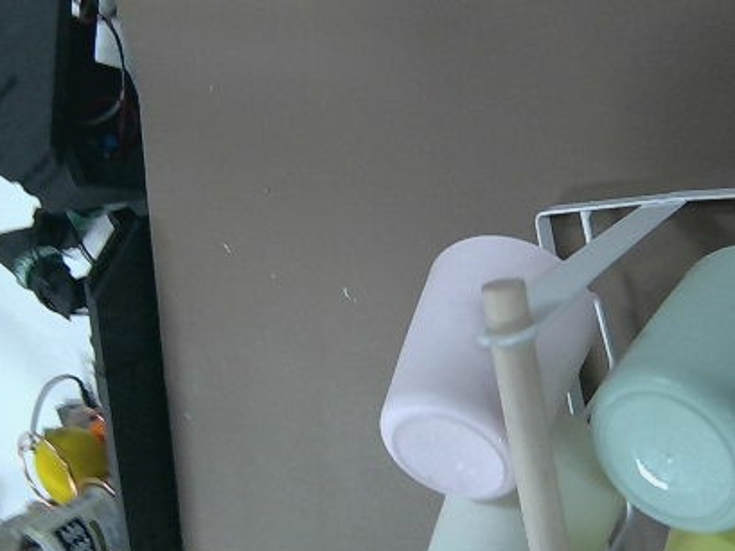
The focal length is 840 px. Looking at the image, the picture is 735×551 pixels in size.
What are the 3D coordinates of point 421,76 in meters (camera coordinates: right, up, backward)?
(0.028, 0.101, -0.426)

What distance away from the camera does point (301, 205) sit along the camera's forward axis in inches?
20.33

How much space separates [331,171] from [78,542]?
0.473m

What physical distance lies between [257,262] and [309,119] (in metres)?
0.121

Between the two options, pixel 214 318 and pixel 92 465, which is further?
pixel 92 465

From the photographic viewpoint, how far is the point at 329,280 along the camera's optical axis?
53.0 cm

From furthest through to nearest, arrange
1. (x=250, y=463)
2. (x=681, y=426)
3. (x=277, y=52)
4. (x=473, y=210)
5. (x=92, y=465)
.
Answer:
(x=92, y=465), (x=250, y=463), (x=277, y=52), (x=473, y=210), (x=681, y=426)

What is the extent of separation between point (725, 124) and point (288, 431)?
395 mm

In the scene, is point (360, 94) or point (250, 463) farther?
point (250, 463)

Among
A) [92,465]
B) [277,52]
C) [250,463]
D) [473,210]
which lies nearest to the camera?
[473,210]

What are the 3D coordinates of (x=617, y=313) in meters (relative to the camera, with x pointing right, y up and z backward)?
(0.125, -0.019, -0.411)

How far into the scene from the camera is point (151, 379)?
2.271 feet

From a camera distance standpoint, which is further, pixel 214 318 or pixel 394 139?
pixel 214 318

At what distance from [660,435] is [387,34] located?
0.265 m

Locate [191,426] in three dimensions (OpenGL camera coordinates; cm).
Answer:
(-14.6, -12.6, -70.8)

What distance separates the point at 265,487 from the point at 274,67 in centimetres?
34.9

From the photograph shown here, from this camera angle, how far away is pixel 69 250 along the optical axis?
71.2 centimetres

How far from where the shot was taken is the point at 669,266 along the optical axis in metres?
0.384

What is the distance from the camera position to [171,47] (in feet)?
1.729

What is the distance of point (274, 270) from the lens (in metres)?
0.559

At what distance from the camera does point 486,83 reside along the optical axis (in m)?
0.405

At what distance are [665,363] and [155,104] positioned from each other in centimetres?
41.2

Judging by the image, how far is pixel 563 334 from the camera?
11.57 inches
